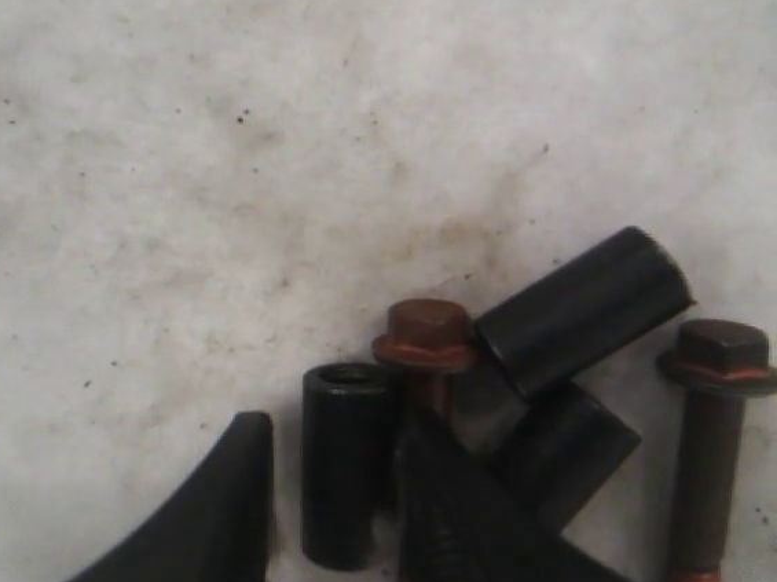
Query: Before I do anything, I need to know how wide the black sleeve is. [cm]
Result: 1.6 cm
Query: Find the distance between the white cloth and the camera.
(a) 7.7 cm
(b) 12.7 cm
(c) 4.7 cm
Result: (b) 12.7 cm
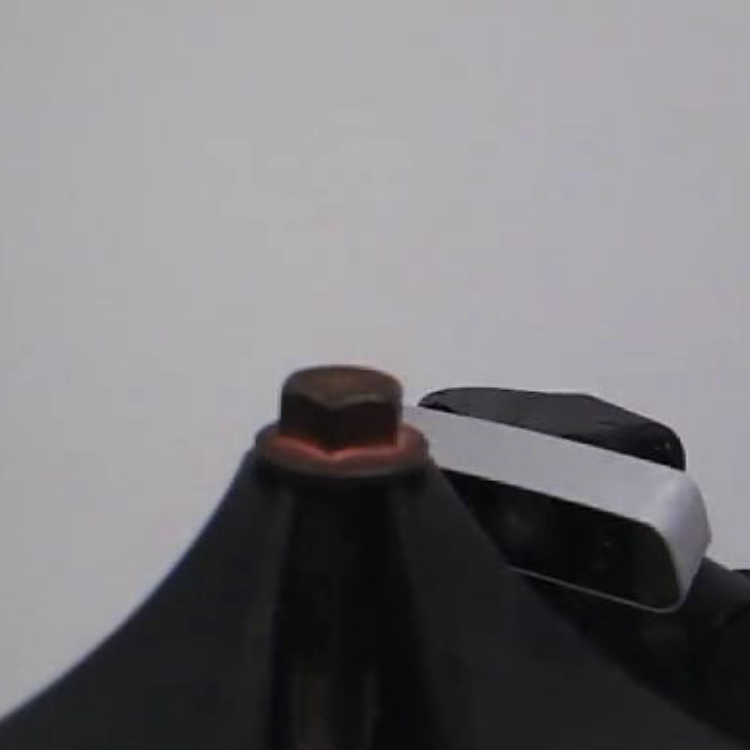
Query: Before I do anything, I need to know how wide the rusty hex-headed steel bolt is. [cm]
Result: 1.4 cm
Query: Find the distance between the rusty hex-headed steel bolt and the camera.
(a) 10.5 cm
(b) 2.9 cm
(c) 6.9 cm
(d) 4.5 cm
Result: (a) 10.5 cm
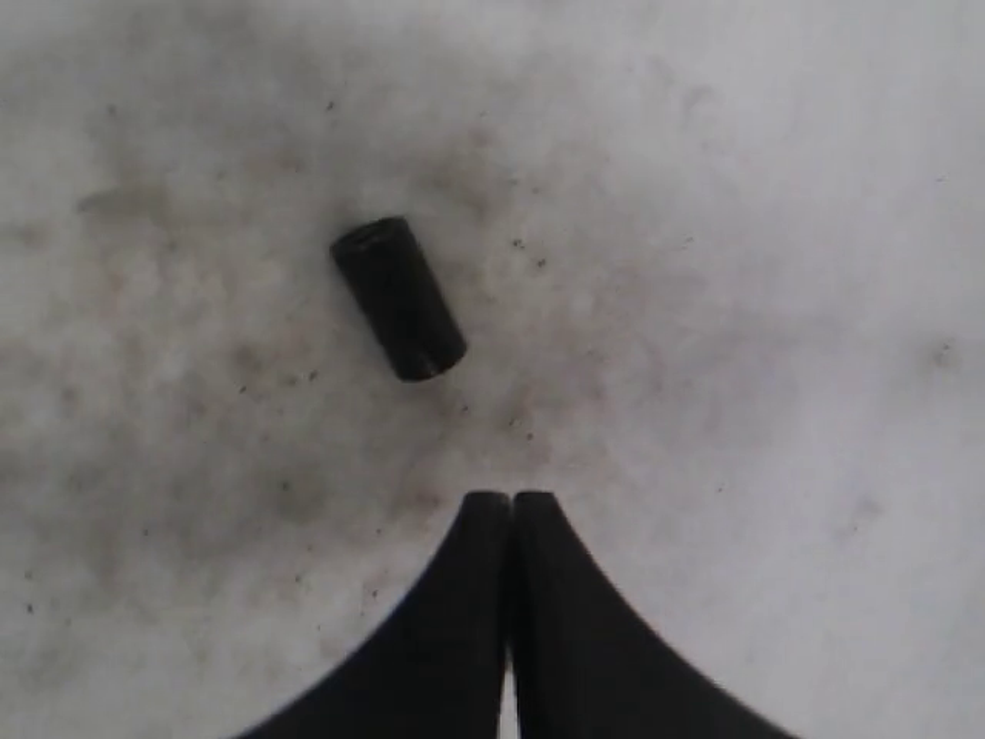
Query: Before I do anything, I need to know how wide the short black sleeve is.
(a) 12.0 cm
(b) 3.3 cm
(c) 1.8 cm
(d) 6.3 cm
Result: (c) 1.8 cm
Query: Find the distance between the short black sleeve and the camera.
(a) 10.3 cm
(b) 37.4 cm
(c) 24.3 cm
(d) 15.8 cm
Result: (d) 15.8 cm
